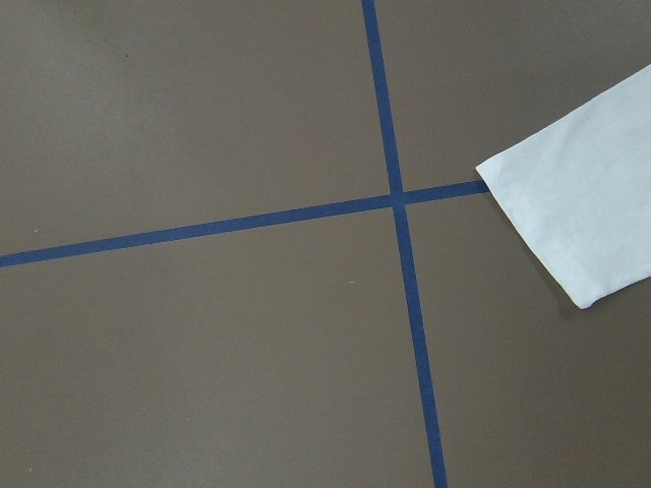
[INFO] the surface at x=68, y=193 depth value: 387 millimeters
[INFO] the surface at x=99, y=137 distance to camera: 384 millimeters
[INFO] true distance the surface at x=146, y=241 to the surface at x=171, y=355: 93 millimeters
